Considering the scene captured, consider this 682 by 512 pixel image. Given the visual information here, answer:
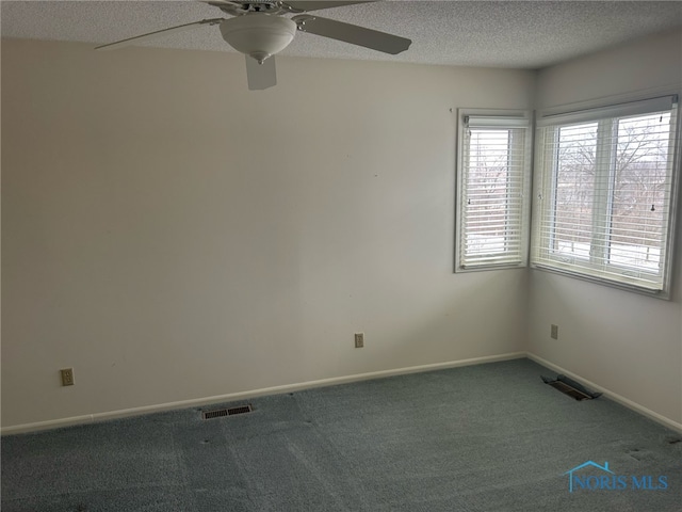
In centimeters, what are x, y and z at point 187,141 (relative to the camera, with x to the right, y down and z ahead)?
(-97, -72, 318)

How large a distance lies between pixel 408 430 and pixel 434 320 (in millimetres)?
1101

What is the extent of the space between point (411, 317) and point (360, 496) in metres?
1.67

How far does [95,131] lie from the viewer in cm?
301

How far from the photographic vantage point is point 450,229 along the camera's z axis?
3883 mm

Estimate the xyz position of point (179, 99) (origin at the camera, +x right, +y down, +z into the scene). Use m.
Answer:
(-1.00, -0.97, 3.13)

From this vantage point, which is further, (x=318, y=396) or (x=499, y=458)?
(x=318, y=396)

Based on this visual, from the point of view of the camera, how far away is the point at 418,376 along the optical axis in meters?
3.89

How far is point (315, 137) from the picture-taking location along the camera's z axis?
3.44 metres

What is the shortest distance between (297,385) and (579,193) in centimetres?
244

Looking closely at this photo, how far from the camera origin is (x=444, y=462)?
2.71 metres

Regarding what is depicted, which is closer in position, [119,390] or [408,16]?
[408,16]

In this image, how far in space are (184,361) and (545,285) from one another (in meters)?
2.78

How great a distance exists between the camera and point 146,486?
254 cm

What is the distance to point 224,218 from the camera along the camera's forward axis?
3.31m

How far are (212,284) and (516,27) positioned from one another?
237 centimetres

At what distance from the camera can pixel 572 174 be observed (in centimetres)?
366

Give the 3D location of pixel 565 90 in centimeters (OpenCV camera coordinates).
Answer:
(162, -120, 366)

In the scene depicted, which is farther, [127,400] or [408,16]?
[127,400]

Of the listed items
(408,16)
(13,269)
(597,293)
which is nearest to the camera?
(408,16)

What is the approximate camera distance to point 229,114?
324cm

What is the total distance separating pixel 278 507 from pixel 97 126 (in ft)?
7.71

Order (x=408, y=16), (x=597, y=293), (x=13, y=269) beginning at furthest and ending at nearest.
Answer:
1. (x=597, y=293)
2. (x=13, y=269)
3. (x=408, y=16)
